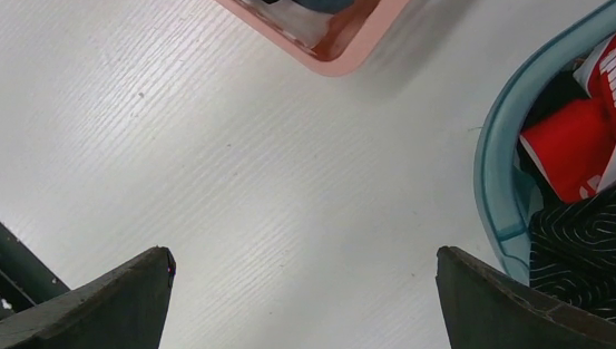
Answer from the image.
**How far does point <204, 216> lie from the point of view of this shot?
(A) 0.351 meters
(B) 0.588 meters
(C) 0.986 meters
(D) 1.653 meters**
A

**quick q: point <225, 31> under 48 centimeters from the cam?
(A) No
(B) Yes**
B

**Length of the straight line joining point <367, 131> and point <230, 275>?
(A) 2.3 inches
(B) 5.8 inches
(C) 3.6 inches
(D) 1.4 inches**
B

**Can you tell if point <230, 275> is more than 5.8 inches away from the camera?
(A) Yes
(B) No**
A

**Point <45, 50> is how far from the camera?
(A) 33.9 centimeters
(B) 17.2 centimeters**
A

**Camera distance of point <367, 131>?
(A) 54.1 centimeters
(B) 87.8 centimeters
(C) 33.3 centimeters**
C

